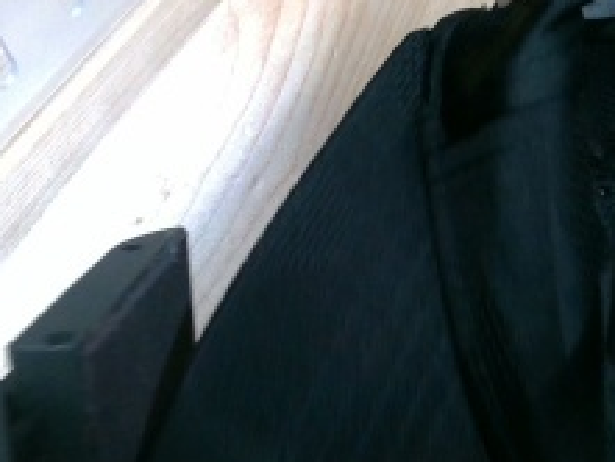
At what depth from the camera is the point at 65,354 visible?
0.224 feet

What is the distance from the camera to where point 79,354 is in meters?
0.068

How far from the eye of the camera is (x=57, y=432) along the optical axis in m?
0.070

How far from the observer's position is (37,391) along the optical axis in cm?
6.9
